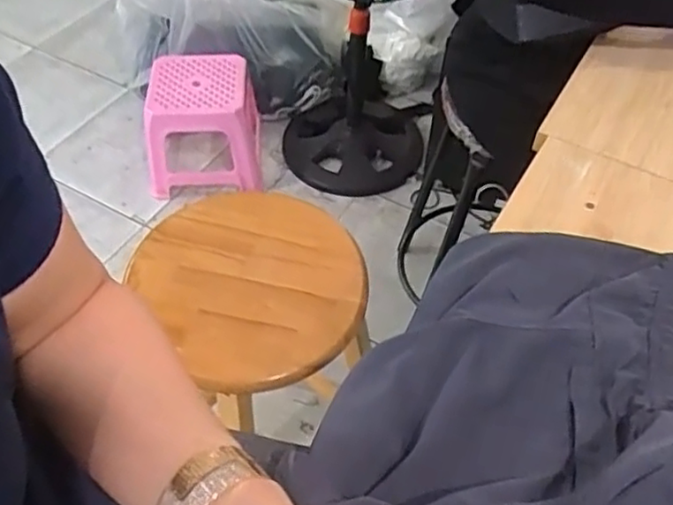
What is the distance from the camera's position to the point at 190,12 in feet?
5.247

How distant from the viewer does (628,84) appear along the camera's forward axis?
783 millimetres

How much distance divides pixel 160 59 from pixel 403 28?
0.667m

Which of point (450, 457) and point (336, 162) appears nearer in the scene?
point (450, 457)

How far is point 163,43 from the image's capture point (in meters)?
1.693

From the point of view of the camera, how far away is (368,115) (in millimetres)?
1862

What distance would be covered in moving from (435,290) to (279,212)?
1.082ft

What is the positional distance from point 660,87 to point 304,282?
46.8cm

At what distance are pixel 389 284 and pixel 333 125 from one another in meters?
0.462

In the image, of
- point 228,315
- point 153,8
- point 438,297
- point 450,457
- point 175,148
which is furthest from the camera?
point 175,148

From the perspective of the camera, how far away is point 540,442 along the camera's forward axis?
48.9 centimetres

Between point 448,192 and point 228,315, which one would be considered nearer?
point 228,315

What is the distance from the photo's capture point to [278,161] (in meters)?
1.764

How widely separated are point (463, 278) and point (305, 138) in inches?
49.29

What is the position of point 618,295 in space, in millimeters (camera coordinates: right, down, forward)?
(236, 36, 565)

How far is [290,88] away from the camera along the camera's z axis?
1804mm

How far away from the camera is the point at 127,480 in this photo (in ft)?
1.030

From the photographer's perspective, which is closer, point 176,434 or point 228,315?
point 176,434

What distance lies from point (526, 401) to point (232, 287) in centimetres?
39.5

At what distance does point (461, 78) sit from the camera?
98.8 cm

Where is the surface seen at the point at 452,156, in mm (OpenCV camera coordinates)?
(295, -243, 1719)

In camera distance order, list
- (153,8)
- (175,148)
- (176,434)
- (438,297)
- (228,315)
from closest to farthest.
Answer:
(176,434), (438,297), (228,315), (153,8), (175,148)

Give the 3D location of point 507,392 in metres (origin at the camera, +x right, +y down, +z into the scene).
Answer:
(0.129, 0.106, 0.512)
